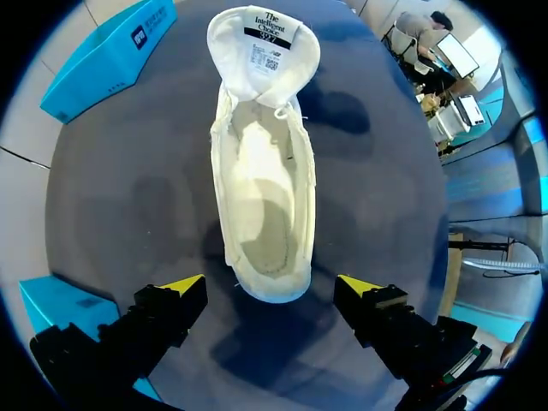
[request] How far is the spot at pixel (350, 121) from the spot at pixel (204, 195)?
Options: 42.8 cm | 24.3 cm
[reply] 24.3 cm
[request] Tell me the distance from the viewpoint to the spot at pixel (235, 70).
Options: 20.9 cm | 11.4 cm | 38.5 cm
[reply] 11.4 cm
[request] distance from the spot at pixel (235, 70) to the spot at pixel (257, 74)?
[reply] 1.9 cm
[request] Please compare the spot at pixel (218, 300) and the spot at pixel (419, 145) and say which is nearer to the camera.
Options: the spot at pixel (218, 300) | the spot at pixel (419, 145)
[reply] the spot at pixel (218, 300)
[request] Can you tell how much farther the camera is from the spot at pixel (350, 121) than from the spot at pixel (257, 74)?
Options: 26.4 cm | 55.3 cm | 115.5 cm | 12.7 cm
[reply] 12.7 cm
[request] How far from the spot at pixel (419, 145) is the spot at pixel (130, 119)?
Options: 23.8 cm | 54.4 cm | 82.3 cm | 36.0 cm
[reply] 54.4 cm
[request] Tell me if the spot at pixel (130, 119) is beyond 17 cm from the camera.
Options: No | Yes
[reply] Yes
